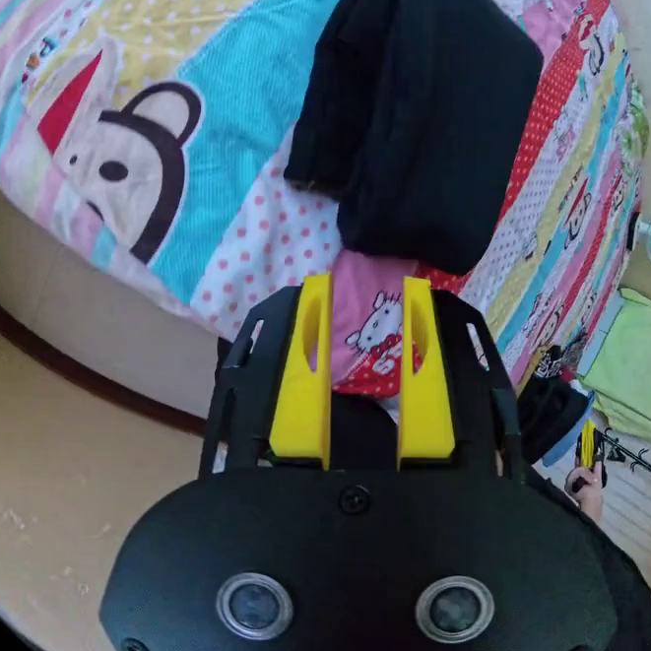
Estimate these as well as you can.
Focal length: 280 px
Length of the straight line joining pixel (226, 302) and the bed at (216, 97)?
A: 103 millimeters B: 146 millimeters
B: 146 millimeters
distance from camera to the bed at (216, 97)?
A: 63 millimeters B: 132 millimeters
B: 132 millimeters
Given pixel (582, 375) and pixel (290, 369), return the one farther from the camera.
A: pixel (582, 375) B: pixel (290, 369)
A: pixel (582, 375)
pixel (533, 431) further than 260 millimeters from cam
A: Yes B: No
A: Yes
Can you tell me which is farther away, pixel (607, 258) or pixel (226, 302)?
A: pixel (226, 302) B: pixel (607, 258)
B: pixel (607, 258)
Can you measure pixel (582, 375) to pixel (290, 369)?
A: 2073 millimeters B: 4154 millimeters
A: 2073 millimeters
